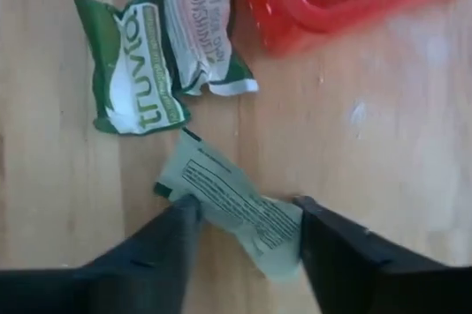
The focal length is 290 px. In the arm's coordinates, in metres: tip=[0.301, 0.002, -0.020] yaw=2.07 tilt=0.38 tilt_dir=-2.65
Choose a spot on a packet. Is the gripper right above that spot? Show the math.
Packet: pixel (259, 218)
Going straight down, the gripper lands at: (247, 206)
Gap right in the image ≈ 0.003 m
Gap up in the image ≈ -0.001 m
Image right, in the arm's axes = (cos(yaw), sin(yaw)) = (cos(2.07), sin(2.07)) = (-0.479, 0.878)
Image up, in the arm's axes = (-sin(yaw), cos(yaw)) = (-0.878, -0.479)
Move = gap right * image right + gap up * image up = 0.003 * (-0.479, 0.878) + (-0.001) * (-0.878, -0.479) = (-0.001, 0.003) m
New position = tip + move = (0.301, 0.002) + (-0.001, 0.003) = (0.300, 0.005) m
Length of the move = sqrt((-0.001)^2 + 0.003^2) = 0.003 m
Lined up (within 0.02 m)? 0.003 < 0.02, so yes
